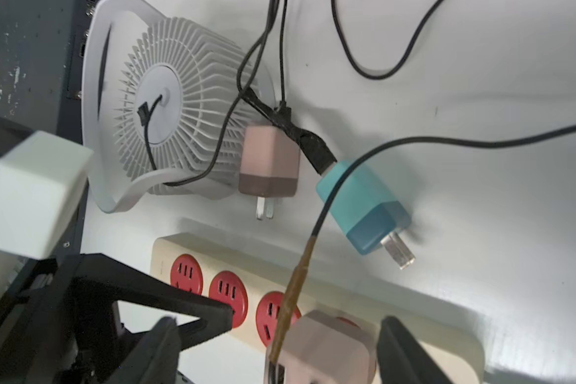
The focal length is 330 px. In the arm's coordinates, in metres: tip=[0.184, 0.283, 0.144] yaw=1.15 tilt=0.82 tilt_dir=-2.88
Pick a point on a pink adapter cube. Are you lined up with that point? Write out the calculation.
Pink adapter cube: pixel (323, 370)
Where the gripper would land if it went straight down: (400, 260)
Error right in the image ≈ -0.017 m
Error up in the image ≈ -0.036 m
Image right, in the arm's axes = (cos(yaw), sin(yaw)) = (cos(1.15), sin(1.15)) = (0.408, 0.913)
Image up, in the arm's axes = (-sin(yaw), cos(yaw)) = (-0.913, 0.408)
Move = error right × image right + error up × image up = -0.017 × (0.408, 0.913) + (-0.036) × (-0.913, 0.408) = (0.026, -0.030) m
Goal = tip + move = (0.184, 0.283) + (0.026, -0.030) = (0.210, 0.253) m
Distance to move = √(0.026² + (-0.030)²) = 0.040 m
Lined up (within 0.02 m)? 0.040 ≥ 0.02, so no
